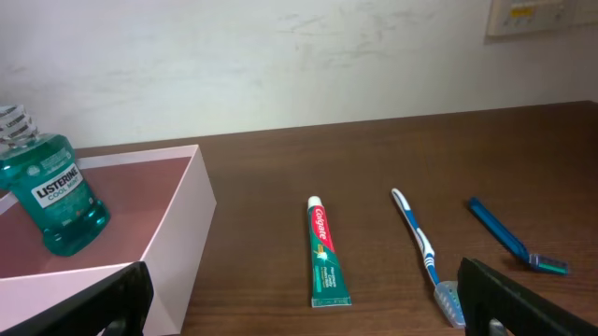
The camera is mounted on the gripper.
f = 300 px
the teal mouthwash bottle forward offset from the gripper tips along the gripper's pointing direction (mm): 213
end effector lateral offset to the toothpaste tube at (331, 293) (mm): 30 to the right
lateral correction for the blue razor at (543, 264): right
the toothpaste tube height off gripper centerline, wrist view (mm): 143 down
lateral move to align with the teal mouthwash bottle (mm): 273 to the left
the toothbrush at (453, 309) gripper-relative location (mm): 45 to the right, 2 down, 10 back
fingertip advance needed to reach the blue razor at (543, 264) (mm): 140
